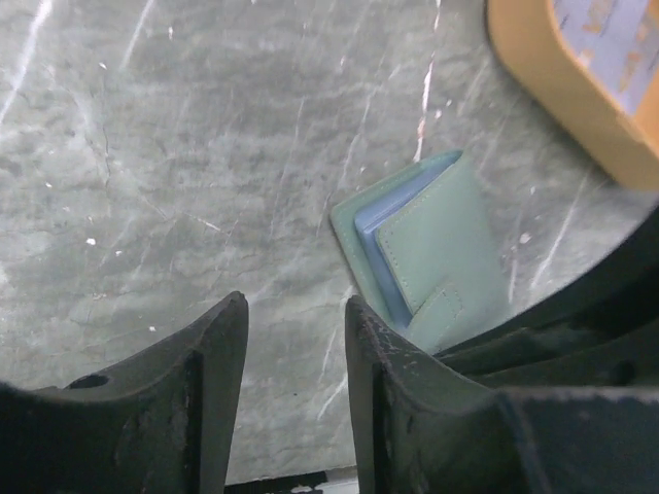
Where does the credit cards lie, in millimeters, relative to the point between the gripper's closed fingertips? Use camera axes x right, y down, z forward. (164, -128, 81)
